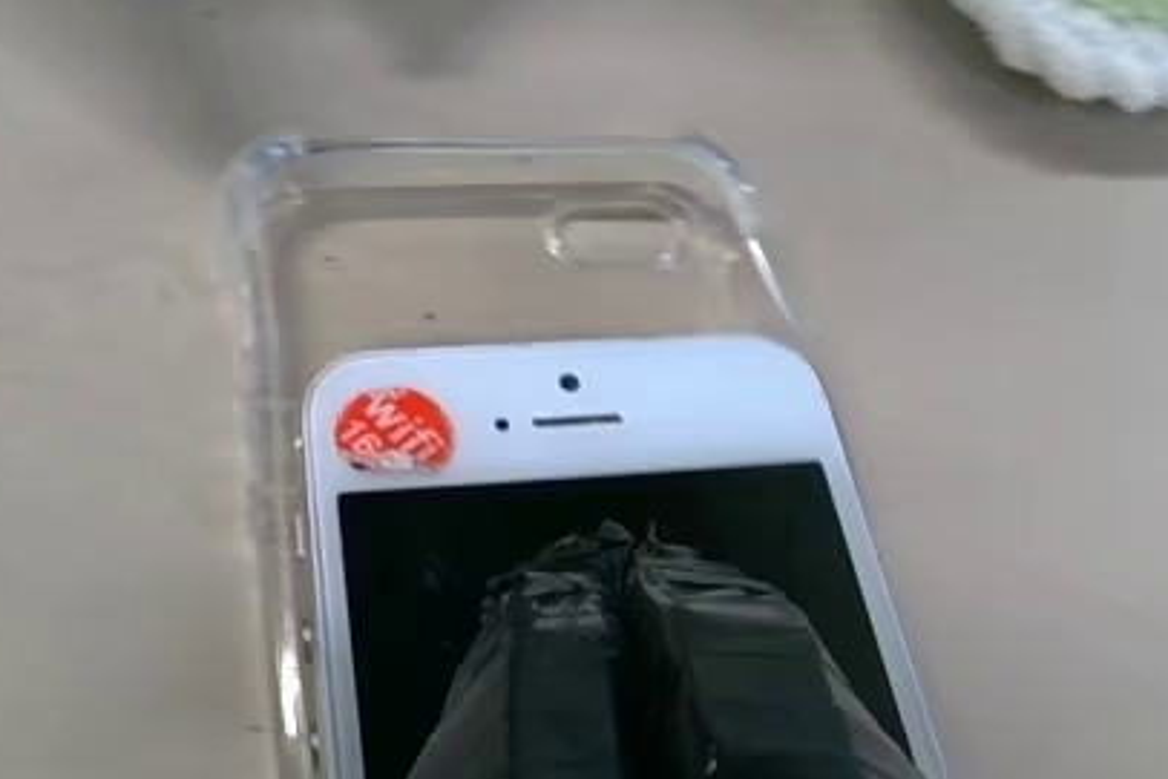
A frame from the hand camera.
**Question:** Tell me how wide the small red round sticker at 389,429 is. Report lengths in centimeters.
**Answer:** approximately 1.2 centimeters

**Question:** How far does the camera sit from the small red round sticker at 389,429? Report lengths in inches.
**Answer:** approximately 4.5 inches

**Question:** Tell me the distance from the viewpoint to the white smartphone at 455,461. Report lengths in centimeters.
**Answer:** approximately 11.4 centimeters

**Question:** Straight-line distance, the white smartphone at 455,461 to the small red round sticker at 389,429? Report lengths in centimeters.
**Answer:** approximately 0.7 centimeters

